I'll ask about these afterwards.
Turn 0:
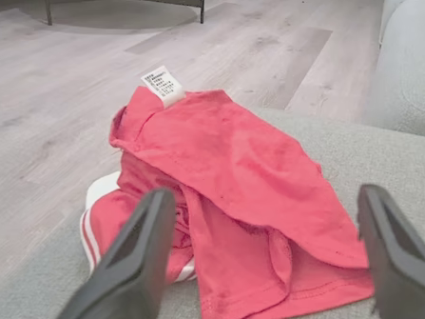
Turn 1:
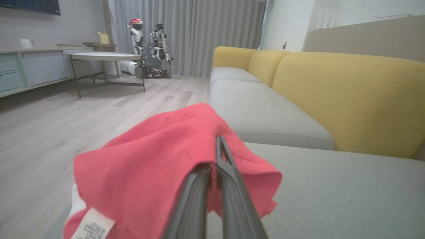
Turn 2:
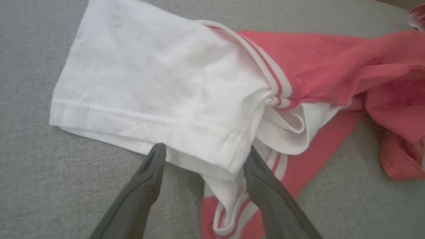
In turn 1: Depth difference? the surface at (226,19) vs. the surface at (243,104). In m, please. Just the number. 2.41
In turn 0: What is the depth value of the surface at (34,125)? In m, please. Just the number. 1.32
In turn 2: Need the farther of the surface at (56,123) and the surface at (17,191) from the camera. surface at (56,123)
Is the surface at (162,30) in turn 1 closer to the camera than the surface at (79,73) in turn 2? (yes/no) no
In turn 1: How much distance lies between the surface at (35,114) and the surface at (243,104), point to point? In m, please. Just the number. 1.78
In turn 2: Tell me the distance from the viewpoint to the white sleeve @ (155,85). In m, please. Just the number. 0.12
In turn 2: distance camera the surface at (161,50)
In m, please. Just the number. 0.11
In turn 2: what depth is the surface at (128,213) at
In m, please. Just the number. 0.06
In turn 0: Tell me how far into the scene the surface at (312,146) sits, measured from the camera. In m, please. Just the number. 0.47
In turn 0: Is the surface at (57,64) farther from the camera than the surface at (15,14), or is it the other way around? surface at (15,14)
